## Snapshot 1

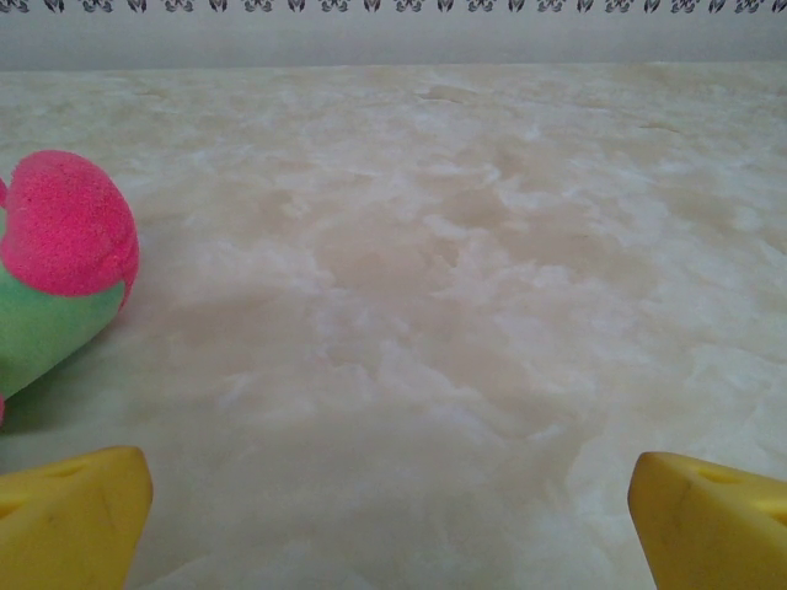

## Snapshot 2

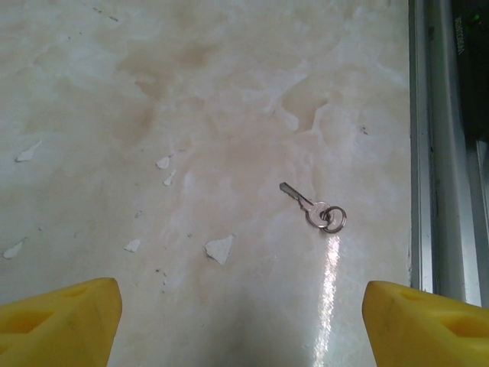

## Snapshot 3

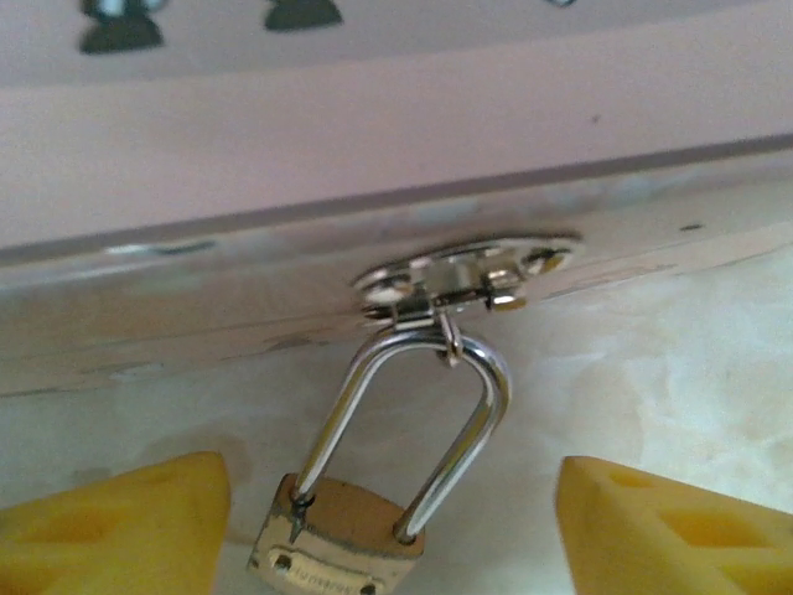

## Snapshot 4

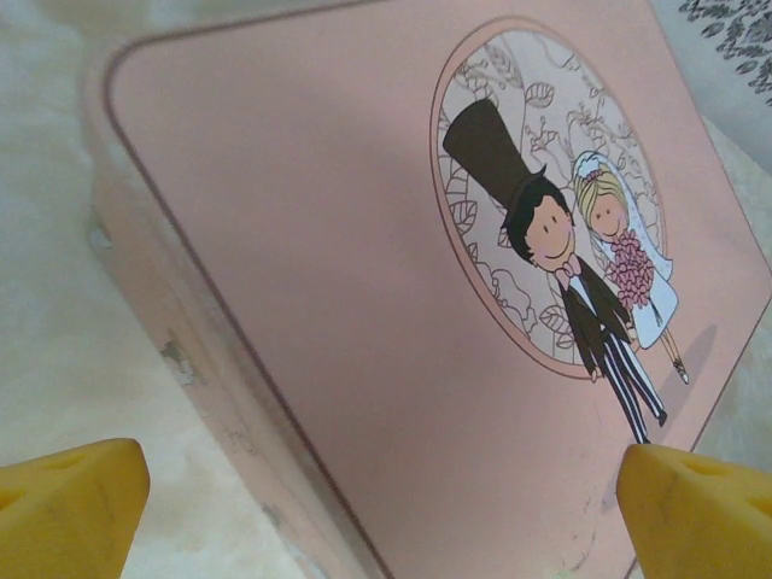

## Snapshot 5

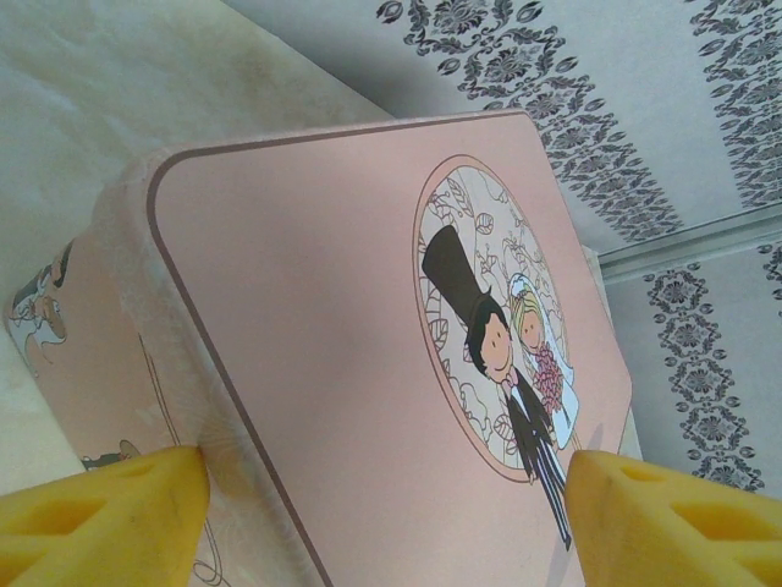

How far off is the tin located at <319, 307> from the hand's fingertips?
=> 3.7 cm.
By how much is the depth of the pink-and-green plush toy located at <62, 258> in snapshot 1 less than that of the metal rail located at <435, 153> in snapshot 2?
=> 4.6 cm.
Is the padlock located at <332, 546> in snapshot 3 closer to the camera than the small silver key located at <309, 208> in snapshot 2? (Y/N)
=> Y.
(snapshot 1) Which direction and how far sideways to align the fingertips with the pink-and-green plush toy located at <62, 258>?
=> 10.1 cm to the left.
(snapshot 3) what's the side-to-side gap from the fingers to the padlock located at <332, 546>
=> 1.1 cm to the left.
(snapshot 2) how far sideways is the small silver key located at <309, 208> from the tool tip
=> 3.7 cm to the right.
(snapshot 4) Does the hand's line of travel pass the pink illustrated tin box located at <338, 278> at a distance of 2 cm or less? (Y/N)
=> N.
